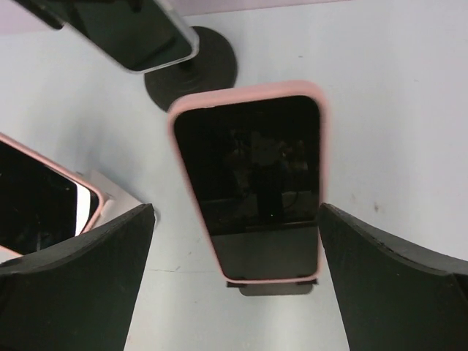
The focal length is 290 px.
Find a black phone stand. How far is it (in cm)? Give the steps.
Location: (212, 71)
Edges: (145, 81), (232, 49)
Span in the image = √((232 - 145)² + (81 - 49)²) = 93 px
True span ≈ 10.9 cm
Distance = focal length × true span / span in the image = 290 × 10.9 / 93 = 34.0 cm
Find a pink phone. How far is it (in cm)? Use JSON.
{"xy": [249, 144], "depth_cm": 13.8}
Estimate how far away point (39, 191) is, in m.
0.221
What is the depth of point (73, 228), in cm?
22.9
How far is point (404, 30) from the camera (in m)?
0.306
